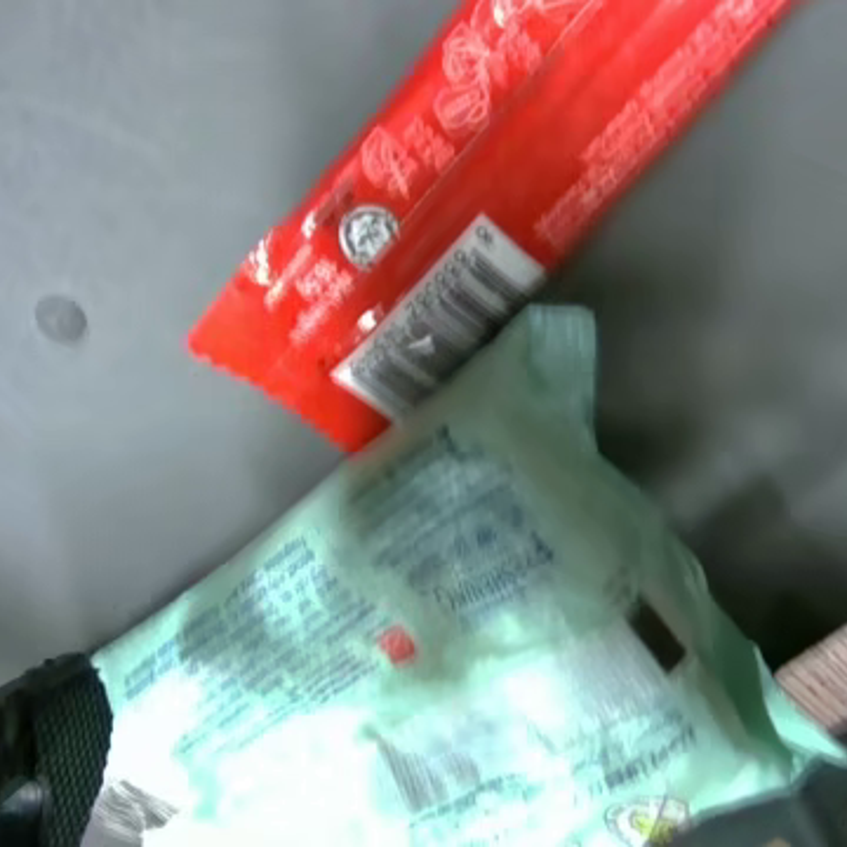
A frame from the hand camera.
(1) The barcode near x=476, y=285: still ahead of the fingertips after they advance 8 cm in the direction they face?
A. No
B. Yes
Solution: A
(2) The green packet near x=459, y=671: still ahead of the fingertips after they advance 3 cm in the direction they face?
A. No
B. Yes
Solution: A
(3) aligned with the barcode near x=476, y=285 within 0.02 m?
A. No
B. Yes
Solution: A
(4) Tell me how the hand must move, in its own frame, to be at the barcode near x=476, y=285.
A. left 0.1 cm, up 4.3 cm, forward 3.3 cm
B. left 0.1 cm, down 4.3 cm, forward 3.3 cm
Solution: A
